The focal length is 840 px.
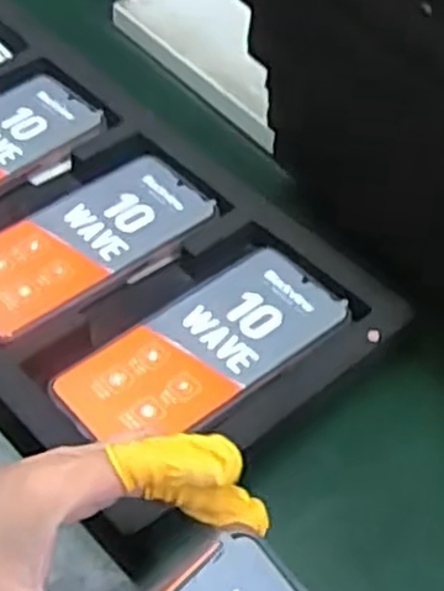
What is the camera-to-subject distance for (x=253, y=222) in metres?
0.548

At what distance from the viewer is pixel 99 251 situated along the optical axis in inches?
21.01

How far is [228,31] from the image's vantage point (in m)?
0.687

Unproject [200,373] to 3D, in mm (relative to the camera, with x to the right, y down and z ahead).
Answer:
(-12, 44, 475)

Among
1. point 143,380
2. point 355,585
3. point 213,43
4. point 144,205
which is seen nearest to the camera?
point 355,585

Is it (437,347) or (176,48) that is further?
(176,48)

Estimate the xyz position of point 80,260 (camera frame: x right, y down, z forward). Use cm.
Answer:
(-8.8, -2.1, 52.7)

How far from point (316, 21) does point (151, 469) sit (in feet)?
0.895

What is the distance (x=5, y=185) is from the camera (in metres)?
0.577

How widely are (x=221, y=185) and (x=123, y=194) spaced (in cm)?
6.5

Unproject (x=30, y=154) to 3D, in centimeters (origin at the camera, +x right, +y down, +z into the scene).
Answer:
(-13.4, -9.7, 59.4)

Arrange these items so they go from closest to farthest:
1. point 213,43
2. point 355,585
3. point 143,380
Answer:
point 355,585 < point 143,380 < point 213,43

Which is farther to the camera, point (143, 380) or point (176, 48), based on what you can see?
point (176, 48)

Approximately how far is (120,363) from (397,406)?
15.7 cm

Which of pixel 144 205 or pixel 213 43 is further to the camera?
pixel 213 43

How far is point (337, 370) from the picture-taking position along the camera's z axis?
1.573ft

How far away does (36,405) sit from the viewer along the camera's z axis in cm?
45.1

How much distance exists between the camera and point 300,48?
1.587ft

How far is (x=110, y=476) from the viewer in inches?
11.87

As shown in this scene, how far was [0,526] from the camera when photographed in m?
0.301

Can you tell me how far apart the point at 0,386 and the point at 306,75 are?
0.245 metres

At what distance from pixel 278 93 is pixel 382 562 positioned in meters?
0.283

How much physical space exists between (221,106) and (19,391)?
0.307 metres
